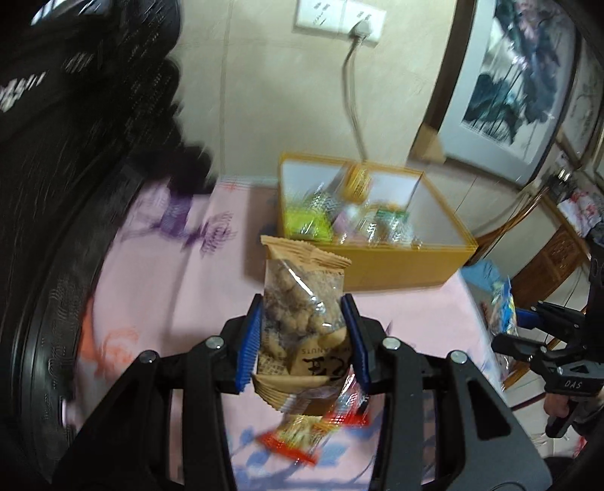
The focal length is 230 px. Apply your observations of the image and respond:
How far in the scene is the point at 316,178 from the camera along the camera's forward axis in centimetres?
45.9

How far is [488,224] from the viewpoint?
2.706 ft

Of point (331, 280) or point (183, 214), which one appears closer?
point (331, 280)

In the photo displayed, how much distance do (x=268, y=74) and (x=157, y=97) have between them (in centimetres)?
22.3

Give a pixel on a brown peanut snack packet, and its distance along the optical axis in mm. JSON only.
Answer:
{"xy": [302, 302], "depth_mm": 92}

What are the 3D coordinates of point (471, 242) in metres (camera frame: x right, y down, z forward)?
(0.298, 0.004, 0.330)

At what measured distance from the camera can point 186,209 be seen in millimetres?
445

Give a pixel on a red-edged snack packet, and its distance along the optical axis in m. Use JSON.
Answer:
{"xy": [302, 434], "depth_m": 0.194}

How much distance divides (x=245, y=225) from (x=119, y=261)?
0.26 m

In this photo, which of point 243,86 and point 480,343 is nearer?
point 480,343

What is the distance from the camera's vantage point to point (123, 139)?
1.103ft

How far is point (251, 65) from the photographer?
359 millimetres

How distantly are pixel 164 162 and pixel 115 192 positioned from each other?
0.401 ft

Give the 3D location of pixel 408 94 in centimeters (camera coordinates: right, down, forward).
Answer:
(25.1, -34.2, 42.5)

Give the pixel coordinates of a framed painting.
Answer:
(510, 83)

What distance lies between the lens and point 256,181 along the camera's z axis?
0.55 meters

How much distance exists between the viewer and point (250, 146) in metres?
0.50

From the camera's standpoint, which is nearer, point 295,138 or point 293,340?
point 293,340

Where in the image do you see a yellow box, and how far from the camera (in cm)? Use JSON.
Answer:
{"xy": [396, 264], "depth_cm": 31.6}

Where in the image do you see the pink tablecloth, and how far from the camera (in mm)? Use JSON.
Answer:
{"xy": [169, 283], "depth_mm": 324}

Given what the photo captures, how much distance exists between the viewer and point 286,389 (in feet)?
0.28

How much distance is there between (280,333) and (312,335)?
14 mm
